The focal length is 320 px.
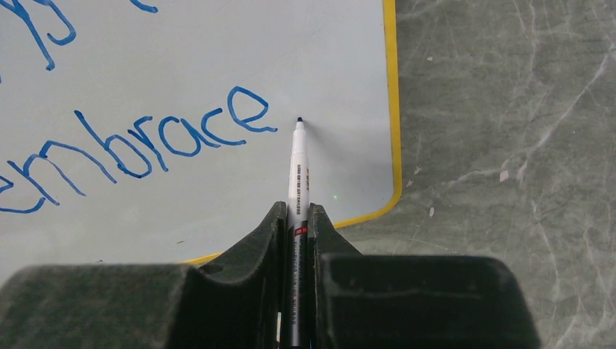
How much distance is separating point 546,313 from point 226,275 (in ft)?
0.976

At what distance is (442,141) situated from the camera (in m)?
0.295

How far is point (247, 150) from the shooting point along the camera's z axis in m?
0.212

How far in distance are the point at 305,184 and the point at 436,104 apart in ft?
0.675

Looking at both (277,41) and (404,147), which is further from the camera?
(404,147)

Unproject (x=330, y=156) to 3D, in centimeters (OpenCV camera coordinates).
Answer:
(1.2, -1.1, 21.6)

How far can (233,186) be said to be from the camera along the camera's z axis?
226mm

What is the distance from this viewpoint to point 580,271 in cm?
26.4

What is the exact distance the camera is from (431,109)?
302 millimetres

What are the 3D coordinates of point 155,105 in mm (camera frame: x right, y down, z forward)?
(-98, -42, 194)

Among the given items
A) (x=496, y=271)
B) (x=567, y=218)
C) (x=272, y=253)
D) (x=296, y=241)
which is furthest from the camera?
(x=567, y=218)

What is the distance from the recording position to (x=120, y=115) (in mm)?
195

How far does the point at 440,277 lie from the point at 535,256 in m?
0.299

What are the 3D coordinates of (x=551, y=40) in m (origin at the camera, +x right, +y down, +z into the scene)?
(0.239, -0.133, 0.313)

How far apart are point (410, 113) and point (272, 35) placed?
0.577 feet

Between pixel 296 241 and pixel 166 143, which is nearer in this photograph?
pixel 296 241

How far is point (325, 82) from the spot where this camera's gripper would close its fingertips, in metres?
0.082

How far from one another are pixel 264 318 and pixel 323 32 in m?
0.146

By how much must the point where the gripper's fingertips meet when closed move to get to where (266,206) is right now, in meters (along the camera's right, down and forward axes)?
(-0.030, 0.006, 0.085)

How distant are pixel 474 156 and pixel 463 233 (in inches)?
2.81

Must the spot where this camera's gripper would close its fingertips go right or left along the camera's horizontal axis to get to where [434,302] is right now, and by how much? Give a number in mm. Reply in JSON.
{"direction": "right", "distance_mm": 18}

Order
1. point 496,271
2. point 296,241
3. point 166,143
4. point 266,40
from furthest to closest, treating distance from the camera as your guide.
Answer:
1. point 166,143
2. point 266,40
3. point 296,241
4. point 496,271

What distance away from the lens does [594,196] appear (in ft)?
0.909

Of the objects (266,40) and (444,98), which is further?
(444,98)

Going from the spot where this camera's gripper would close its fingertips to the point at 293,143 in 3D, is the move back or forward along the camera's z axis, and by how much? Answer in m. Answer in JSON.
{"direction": "forward", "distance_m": 0.030}

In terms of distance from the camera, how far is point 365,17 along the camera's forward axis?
169 millimetres

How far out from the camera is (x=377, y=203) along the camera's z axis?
0.805 ft
